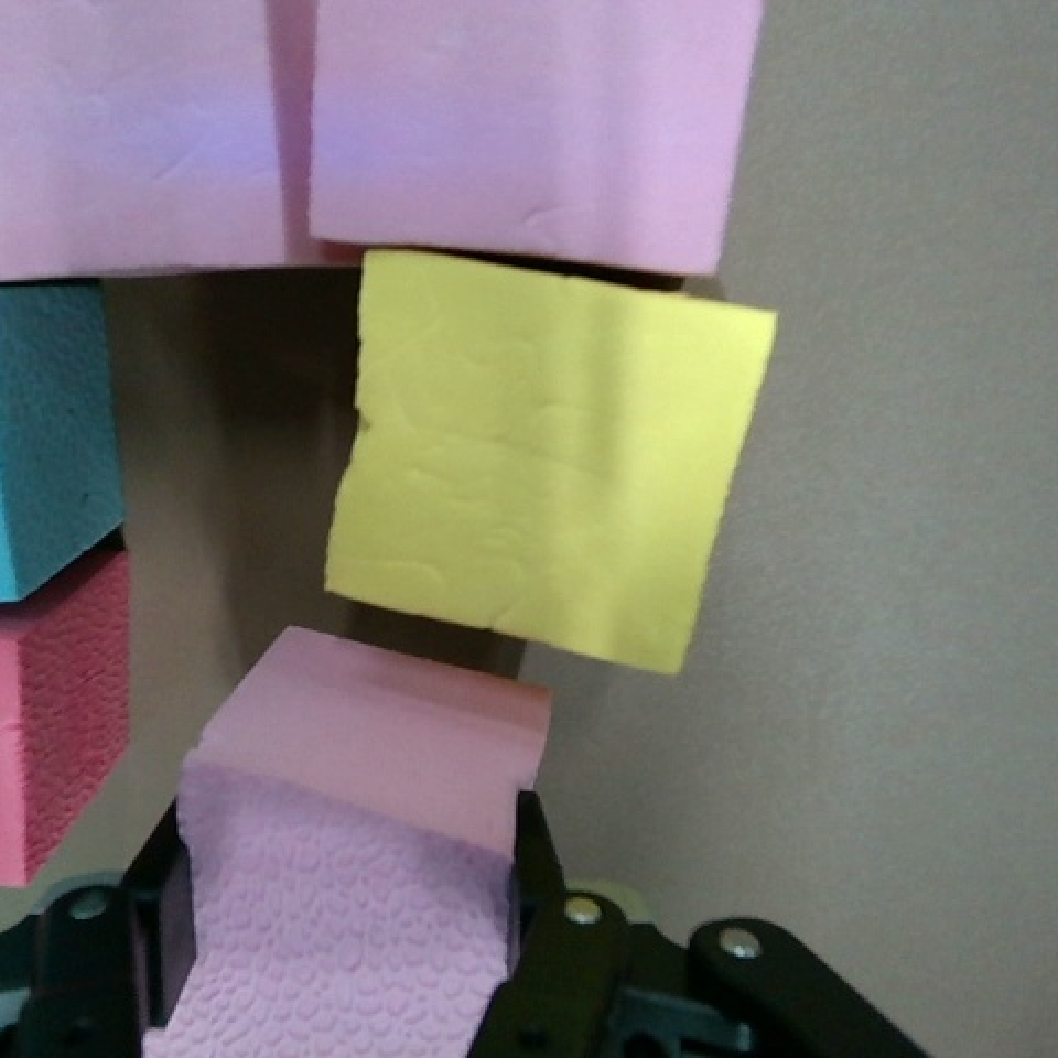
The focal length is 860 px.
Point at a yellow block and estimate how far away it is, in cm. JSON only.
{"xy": [554, 419], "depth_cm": 13.2}
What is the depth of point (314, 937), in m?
0.13
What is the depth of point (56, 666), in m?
0.18
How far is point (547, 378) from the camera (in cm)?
13.0
